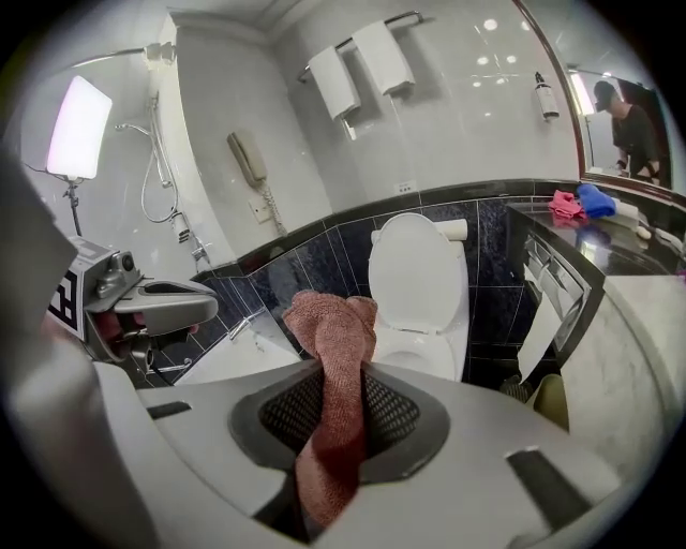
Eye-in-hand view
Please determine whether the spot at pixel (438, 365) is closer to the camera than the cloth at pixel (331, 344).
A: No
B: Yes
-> A
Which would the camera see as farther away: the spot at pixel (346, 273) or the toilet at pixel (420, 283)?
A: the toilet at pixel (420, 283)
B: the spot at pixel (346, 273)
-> B
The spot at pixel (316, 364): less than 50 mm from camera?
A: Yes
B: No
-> B
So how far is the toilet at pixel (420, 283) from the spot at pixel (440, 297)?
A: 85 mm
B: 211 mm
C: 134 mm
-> A
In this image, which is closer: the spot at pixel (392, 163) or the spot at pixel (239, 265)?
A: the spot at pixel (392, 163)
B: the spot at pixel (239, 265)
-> B
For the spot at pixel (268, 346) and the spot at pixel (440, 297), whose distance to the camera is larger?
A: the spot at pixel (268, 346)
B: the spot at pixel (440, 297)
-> A
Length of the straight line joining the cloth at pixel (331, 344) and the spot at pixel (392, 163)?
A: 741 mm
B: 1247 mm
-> A
